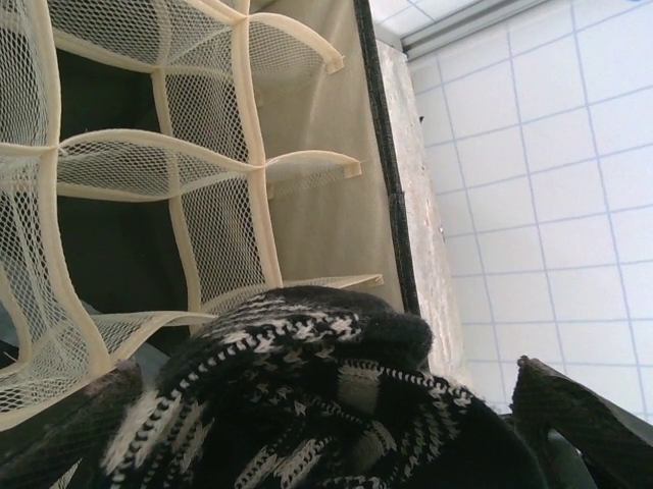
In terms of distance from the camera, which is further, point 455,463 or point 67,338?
point 67,338

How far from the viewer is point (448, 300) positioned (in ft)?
1.82

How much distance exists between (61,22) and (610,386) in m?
0.70

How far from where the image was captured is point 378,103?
8.72 inches

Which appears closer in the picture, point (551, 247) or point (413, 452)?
point (413, 452)

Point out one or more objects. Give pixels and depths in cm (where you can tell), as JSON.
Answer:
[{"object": "black-and-white striped sock", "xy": [307, 398]}, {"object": "dark box wall", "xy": [383, 153], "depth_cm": 22.4}]

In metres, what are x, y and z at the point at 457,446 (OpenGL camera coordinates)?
(0.025, -0.038, -0.076)

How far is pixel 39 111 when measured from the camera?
10.8 cm

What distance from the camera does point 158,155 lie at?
139mm

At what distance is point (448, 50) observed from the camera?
0.60 metres

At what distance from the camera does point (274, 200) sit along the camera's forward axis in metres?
0.27

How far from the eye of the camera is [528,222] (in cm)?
57.7

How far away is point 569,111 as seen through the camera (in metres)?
0.53

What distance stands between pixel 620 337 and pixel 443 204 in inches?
11.99

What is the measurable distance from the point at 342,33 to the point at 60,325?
20.1 cm

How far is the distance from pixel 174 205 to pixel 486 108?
52.2 centimetres

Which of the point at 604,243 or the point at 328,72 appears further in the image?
the point at 604,243

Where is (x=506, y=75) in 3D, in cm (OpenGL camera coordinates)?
(25.6, 24.1, -56.0)
